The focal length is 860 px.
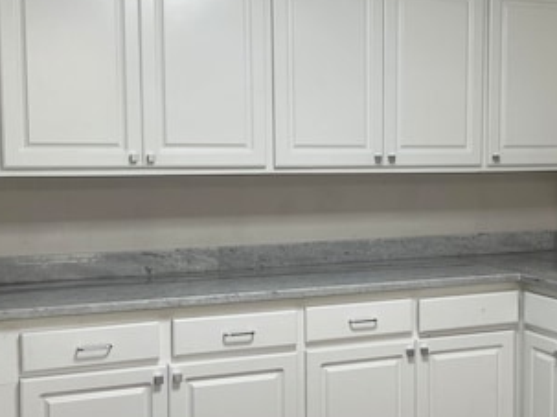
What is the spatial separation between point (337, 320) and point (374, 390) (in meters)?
0.29

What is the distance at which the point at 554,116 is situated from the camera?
344 centimetres

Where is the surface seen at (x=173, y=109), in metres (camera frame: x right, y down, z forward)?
(-0.35, -0.33, 2.93)

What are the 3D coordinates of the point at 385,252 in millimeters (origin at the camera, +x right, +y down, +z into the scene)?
(440, 182, 3526)

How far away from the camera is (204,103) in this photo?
2956mm

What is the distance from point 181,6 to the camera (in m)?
2.91

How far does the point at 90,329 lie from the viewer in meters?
2.66

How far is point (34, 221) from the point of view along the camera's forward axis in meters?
3.11

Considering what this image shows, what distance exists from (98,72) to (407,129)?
1137mm

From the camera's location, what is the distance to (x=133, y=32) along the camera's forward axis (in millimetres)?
2857

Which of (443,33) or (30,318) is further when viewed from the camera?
(443,33)

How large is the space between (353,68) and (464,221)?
3.14ft

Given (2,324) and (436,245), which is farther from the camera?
(436,245)

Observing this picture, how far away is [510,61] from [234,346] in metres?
1.57

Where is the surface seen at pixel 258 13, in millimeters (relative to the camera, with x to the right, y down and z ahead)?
(-67, -671, 2988)

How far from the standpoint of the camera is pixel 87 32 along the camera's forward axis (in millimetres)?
2824

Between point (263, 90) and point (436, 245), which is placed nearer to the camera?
point (263, 90)

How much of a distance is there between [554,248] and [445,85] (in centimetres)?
104

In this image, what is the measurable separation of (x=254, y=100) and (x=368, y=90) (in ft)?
1.45

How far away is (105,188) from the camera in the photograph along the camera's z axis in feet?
10.4

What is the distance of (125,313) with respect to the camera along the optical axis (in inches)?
106
